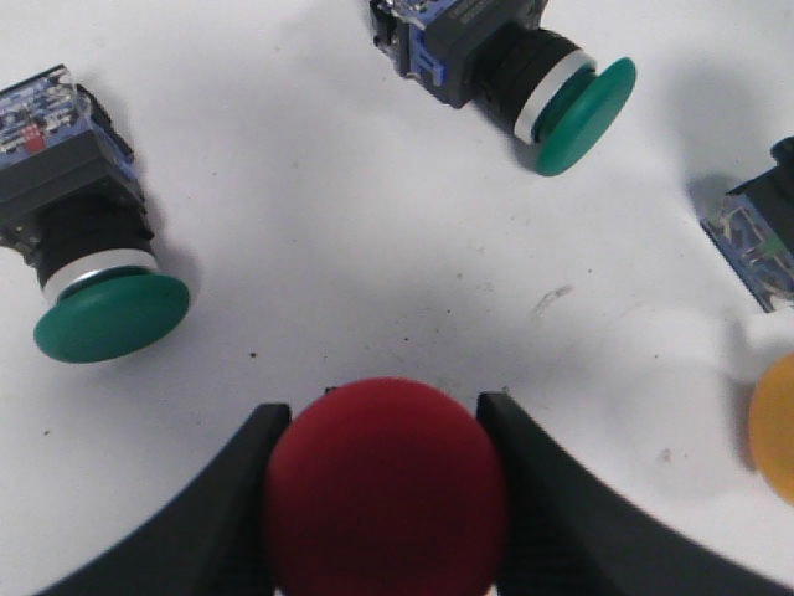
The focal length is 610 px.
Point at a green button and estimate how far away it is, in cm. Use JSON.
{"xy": [117, 316], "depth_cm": 15.4}
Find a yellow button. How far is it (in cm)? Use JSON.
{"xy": [773, 397], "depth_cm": 16.4}
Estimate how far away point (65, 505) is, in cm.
16.6
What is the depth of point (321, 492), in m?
0.083
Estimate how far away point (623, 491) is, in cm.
17.7
